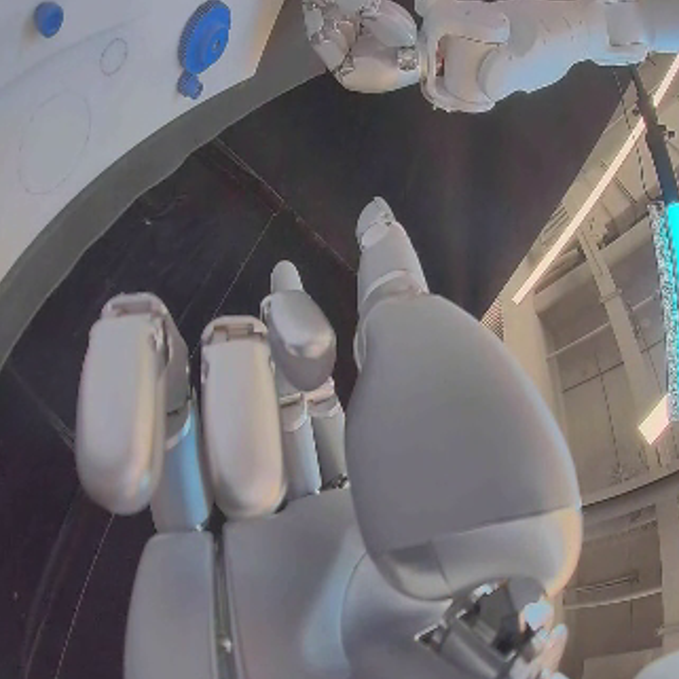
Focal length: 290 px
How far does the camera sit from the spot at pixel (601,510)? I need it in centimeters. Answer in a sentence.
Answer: Relative to the camera, the spot at pixel (601,510) sits at a depth of 115.6 cm.
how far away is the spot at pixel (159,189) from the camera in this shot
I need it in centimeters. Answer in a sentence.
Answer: Seen from the camera, the spot at pixel (159,189) lies at a depth of 65.3 cm.
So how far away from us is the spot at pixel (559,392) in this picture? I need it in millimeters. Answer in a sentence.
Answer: The range from the camera to the spot at pixel (559,392) is 2375 mm.
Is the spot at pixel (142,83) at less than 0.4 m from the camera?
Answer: yes
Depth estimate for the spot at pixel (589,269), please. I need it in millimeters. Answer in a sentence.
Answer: The camera sees the spot at pixel (589,269) at a depth of 2147 mm.
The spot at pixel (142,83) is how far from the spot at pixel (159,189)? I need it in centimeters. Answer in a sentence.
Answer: The estimated distance from the spot at pixel (142,83) to the spot at pixel (159,189) is 59.9 cm.
